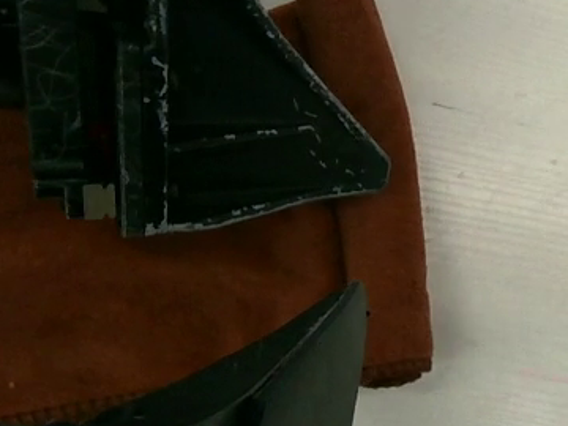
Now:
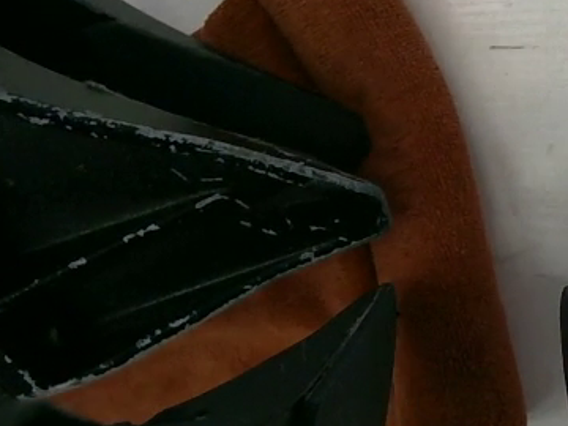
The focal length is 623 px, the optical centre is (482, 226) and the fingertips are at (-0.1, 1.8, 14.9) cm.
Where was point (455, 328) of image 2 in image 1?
[401, 277]
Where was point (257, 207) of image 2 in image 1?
[325, 144]
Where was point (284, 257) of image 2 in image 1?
[324, 186]
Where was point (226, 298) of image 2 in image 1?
[286, 201]
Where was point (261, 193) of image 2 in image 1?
[331, 135]
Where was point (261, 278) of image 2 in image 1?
[308, 195]
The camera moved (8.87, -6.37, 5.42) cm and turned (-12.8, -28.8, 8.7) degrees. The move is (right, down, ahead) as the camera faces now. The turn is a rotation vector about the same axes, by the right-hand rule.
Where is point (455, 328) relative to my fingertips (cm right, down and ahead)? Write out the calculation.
Match in image 1: (401, 277)
Lens distortion: small
Without the rotation = (401, 277) rotated by (12.8, 28.8, -8.7) degrees = (725, 120)
Shift in x = 725 - 455 = 270 px
Pixels from centre = 725 - 482 = 243 px
Depth = (focal length * move right - pixels from centre * move ahead) / shift = (623 * 8.87 - 243 * 5.42) / 270 = (5526.01 - 1317.06) / 270 = 4208.95 / 270 = 15.6 cm
Right of the camera = (x - centre x) * depth / focal length = (455 - 482) * 15.6 / 623 = -0.7 cm
Down from the camera = (y - centre y) * depth / focal length = (328 - 226) * 15.6 / 623 = 2.6 cm
Offset = (right, down, depth) - fingertips = (-0.7, 2.6, 15.6) - (-0.1, 1.8, 14.9) = (-0.6, 0.8, 0.7) cm
Between the fingers? maybe
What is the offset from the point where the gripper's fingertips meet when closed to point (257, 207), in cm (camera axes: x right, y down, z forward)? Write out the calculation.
Match in image 1: (325, 144)
Lens distortion: small
Without the rotation = (325, 144) rotated by (12.8, 28.8, -8.7) degrees = (622, -5)
Shift in x = 622 - 257 = 365 px
Pixels from centre = 622 - 482 = 140 px
Depth = (focal length * move right - pixels from centre * move ahead) / shift = (623 * 8.87 - 140 * 5.42) / 365 = (5526.01 - 758.8) / 365 = 4767.21 / 365 = 13.1 cm
Right of the camera = (x - centre x) * depth / focal length = (257 - 482) * 13.1 / 623 = -4.7 cm
Down from the camera = (y - centre y) * depth / focal length = (207 - 226) * 13.1 / 623 = -0.4 cm
Offset = (right, down, depth) - fingertips = (-4.7, -0.4, 13.1) - (-0.1, 1.8, 14.9) = (-4.6, -2.2, -1.8) cm
Between the fingers? no
